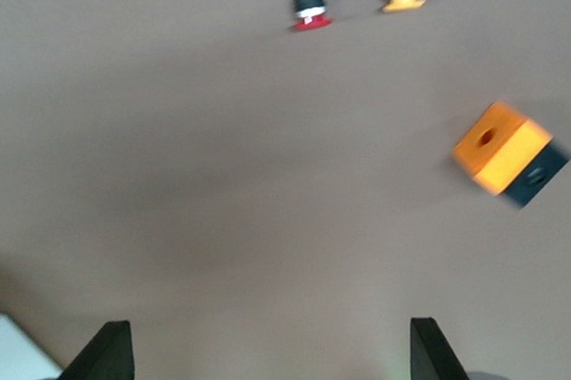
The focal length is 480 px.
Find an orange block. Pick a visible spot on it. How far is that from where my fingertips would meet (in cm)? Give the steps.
Where the fingertips would meet: at (271, 328), depth ≈ 16.4 cm
Orange block: at (504, 141), depth ≈ 45.3 cm
Forward = object depth − fingertip depth = 45.3 − 16.4 = 28.9 cm
Right of the fingertips ≈ 20.5 cm
Down from the fingertips ≈ -7.4 cm
Distance = √(forward² + right² + down²) = √(28.9² + 20.5² + (-7.4)²) = 36.2 cm
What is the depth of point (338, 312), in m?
0.608
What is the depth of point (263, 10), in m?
0.468
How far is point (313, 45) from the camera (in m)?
0.482
